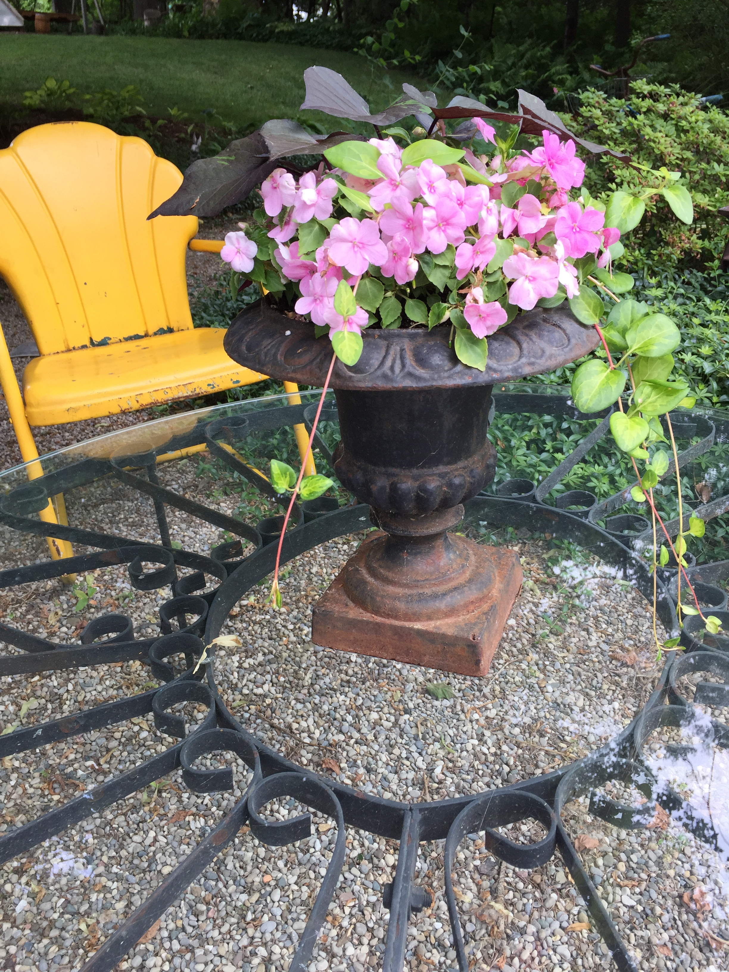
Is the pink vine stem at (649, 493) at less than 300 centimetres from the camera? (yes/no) Yes
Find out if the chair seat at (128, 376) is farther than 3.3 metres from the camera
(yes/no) No
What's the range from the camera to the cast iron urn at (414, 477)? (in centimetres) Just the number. 110.1
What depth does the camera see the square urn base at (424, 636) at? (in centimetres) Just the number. 120.3
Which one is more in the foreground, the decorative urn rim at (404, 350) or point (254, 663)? decorative urn rim at (404, 350)
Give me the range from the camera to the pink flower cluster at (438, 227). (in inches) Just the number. 36.0
